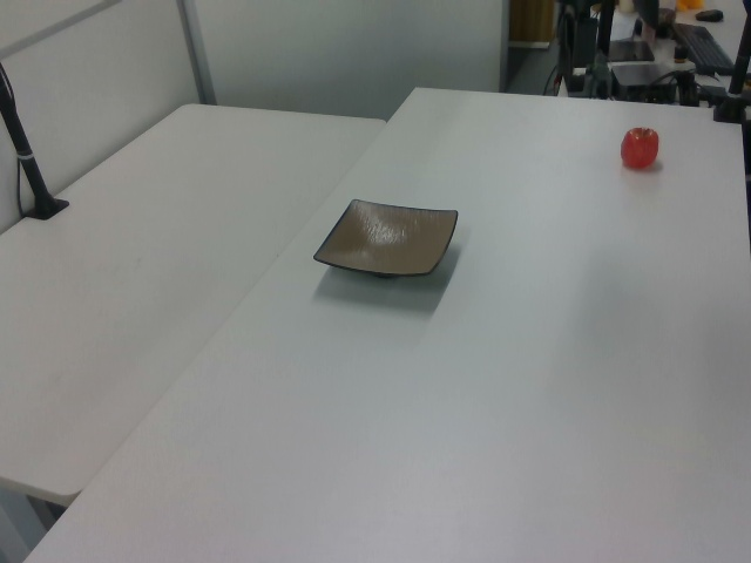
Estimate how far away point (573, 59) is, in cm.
99.2
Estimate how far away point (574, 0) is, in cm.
96.8
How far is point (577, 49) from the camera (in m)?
0.967
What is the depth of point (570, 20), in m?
0.998
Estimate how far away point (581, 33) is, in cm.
95.7
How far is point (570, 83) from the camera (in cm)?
101.6
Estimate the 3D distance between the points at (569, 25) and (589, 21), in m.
0.049
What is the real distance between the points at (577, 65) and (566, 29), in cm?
6.1
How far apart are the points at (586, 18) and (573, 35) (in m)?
0.029
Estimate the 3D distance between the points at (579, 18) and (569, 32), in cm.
2.6
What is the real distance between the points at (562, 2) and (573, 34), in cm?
4.6
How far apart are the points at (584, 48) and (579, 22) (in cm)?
5.0
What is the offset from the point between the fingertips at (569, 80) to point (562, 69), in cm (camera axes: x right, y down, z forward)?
-0.1, -2.6, 3.5
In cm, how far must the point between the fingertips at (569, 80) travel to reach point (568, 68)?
4.4
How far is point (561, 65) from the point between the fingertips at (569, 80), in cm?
4.5
